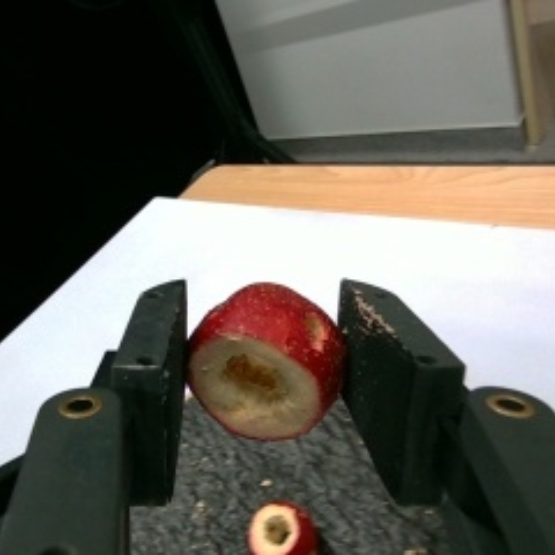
the fruit at pixel 264,375 how wide
Give it in cm.
2.7 cm

From this vantage point, how far off is the fruit at pixel 264,375 (cm)?
9.1 cm

